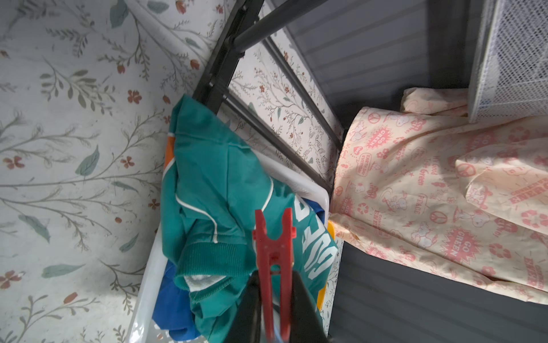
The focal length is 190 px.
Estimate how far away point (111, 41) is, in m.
0.23
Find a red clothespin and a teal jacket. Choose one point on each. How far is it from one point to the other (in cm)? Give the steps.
Red clothespin: at (280, 245), depth ≈ 8.7 cm
Teal jacket: at (217, 185), depth ≈ 18.5 cm
Offset across the image ≈ 6.0 cm
Depth offset = 18.5 − 8.7 = 9.8 cm
Straight-line distance = √(offset across the image² + depth offset²) = √(6.0² + 9.8²) = 11.5 cm
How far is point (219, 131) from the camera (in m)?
0.19
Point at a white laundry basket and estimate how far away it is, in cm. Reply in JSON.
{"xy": [143, 331], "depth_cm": 17.5}
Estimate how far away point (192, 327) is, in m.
0.21
